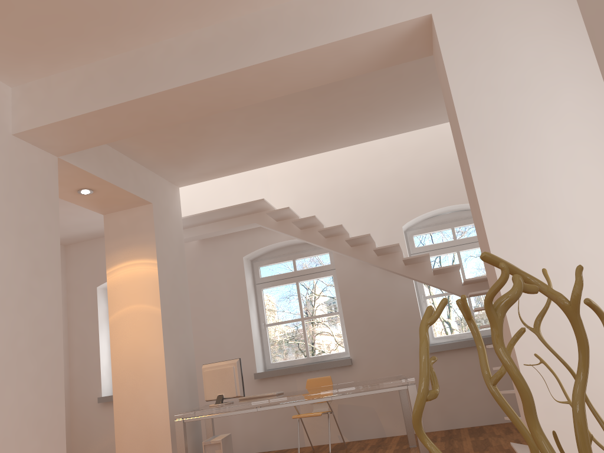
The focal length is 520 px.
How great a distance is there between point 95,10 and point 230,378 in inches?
138

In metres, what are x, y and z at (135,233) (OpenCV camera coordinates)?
(-1.86, 0.08, 5.84)

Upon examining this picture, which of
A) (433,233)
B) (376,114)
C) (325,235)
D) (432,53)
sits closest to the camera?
(432,53)

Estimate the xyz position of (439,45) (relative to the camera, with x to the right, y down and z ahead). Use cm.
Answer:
(85, -112, 323)

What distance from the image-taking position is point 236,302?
740 cm

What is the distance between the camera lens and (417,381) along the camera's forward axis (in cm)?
656

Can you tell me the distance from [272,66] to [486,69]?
140 centimetres

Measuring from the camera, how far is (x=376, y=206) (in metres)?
7.18

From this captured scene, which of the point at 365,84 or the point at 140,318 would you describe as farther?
the point at 140,318

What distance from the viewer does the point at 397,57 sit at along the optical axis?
3717 millimetres

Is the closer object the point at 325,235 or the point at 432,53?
the point at 432,53

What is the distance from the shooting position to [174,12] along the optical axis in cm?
351

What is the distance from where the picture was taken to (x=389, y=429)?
21.4 ft

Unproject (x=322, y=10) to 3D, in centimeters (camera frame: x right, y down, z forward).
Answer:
(14, -144, 349)

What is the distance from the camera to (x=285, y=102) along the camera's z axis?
194 inches

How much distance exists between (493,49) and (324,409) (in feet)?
15.1

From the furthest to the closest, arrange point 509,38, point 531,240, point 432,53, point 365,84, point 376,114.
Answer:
point 376,114 > point 365,84 > point 432,53 > point 509,38 > point 531,240

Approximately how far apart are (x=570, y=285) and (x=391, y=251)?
3451 mm

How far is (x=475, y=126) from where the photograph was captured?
3061 mm

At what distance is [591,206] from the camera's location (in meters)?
2.81

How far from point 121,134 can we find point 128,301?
2.18 m

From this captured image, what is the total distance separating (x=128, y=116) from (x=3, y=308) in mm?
1609

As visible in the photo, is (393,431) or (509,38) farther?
(393,431)
